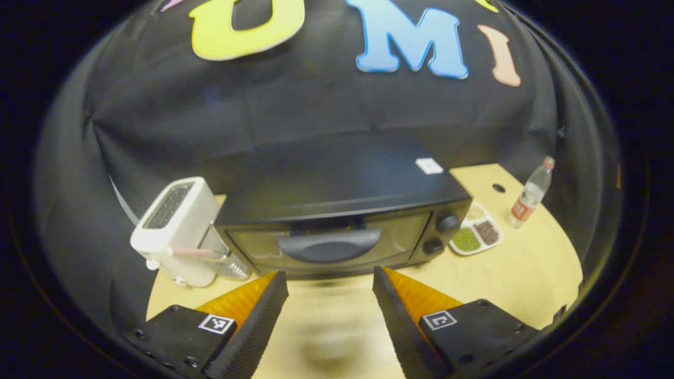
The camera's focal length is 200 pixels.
The camera is separated from pixel column 190, row 303 by 0.249 metres.
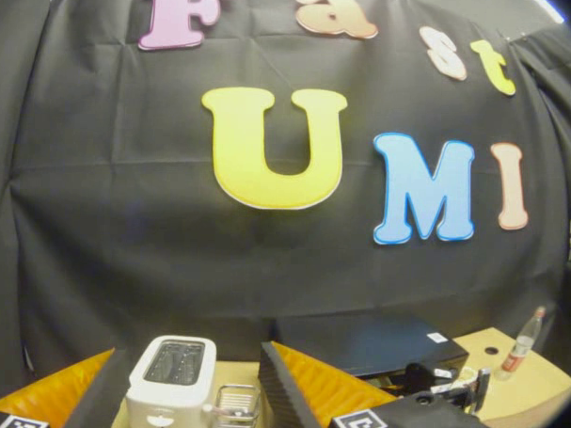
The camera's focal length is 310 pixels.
The camera is separated from pixel column 383, row 271 by 0.764 metres.
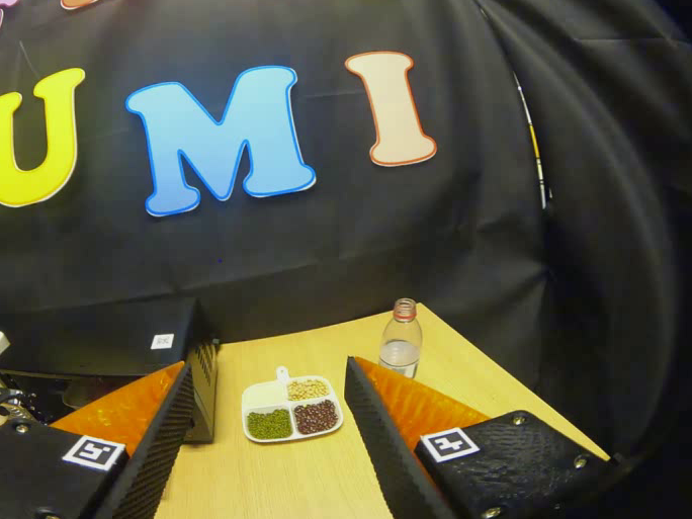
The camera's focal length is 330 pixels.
The camera is separated from pixel column 464, row 88 by 0.616 metres.
